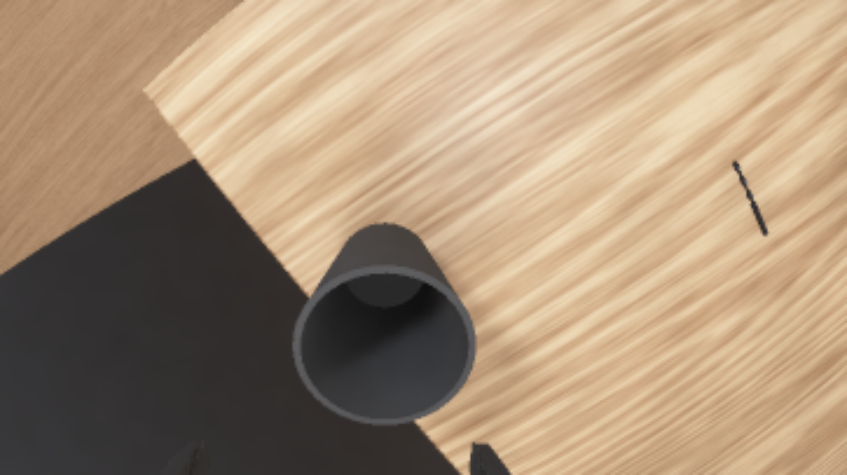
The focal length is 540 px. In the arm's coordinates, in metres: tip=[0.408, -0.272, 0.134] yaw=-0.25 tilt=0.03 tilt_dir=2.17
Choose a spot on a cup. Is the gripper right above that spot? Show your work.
Cup: at (384, 331)
Spot straight below the gripper: (359, 265)
Gap right in the picture ≈ 0.014 m
Gap up in the picture ≈ -0.026 m
Picture right, in the arm's axes = (cos(yaw), sin(yaw)) = (cos(-0.25), sin(-0.25)) = (0.969, -0.247)
Picture up, in the arm's axes = (-sin(yaw), cos(yaw)) = (0.247, 0.969)
Move = gap right * picture right + gap up * picture up = 0.014 * (0.969, -0.247) + (-0.026) * (0.247, 0.969) = (0.007, -0.029) m
New position = tip + move = (0.408, -0.272) + (0.007, -0.029) = (0.415, -0.301) m
Distance to move = sqrt(0.007^2 + (-0.029)^2) = 0.030 m
Lined up (within 0.02 m)? 0.030 >= 0.02, so no
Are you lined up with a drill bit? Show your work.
Drill bit: at (749, 197)
Spot straight below the gripper: (359, 265)
Gap right in the picture ≈ 0.231 m
Gap up in the picture ≈ 0.050 m
Picture right, in the arm's axes = (cos(yaw), sin(yaw)) = (cos(-0.25), sin(-0.25)) = (0.969, -0.247)
Picture up, in the arm's axes = (-sin(yaw), cos(yaw)) = (0.247, 0.969)
Move = gap right * picture right + gap up * picture up = 0.231 * (0.969, -0.247) + 0.050 * (0.247, 0.969) = (0.236, -0.009) m
New position = tip + move = (0.408, -0.272) + (0.236, -0.009) = (0.644, -0.281) m
Distance to move = sqrt(0.236^2 + (-0.009)^2) = 0.236 m
Lined up (within 0.02 m)? 0.236 >= 0.02, so no
